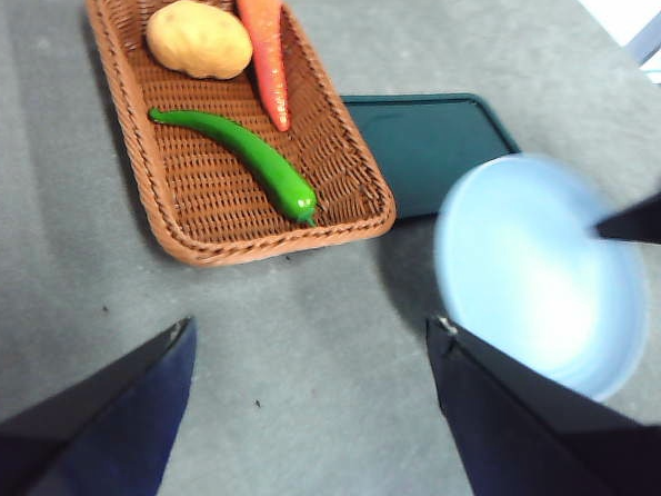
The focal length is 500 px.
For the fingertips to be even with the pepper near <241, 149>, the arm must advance 308mm.
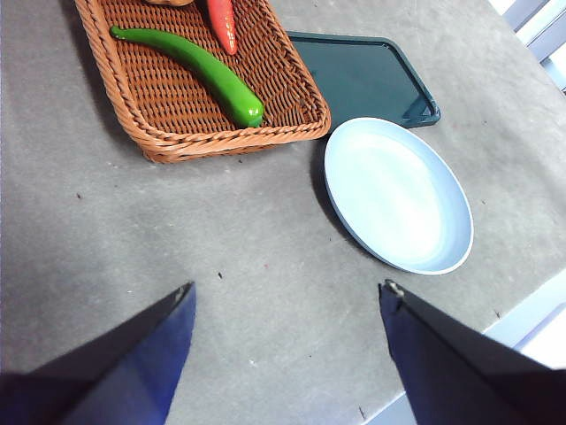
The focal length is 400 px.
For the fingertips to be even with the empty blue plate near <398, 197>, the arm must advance 339mm.
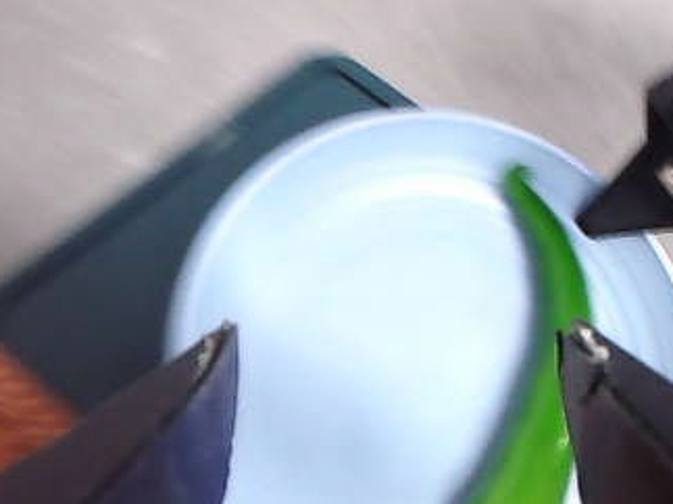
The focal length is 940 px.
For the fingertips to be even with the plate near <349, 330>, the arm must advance 216mm.
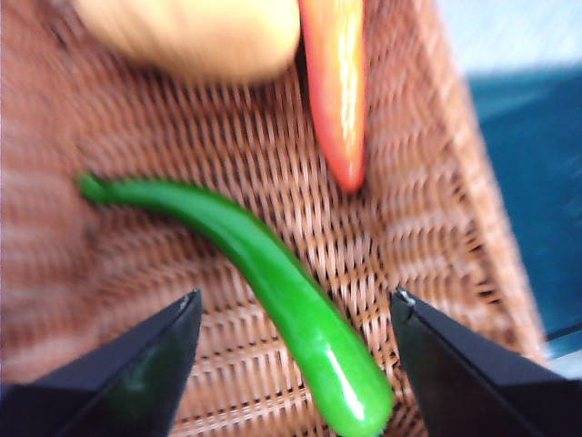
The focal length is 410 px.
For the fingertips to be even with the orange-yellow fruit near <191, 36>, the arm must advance 76mm.
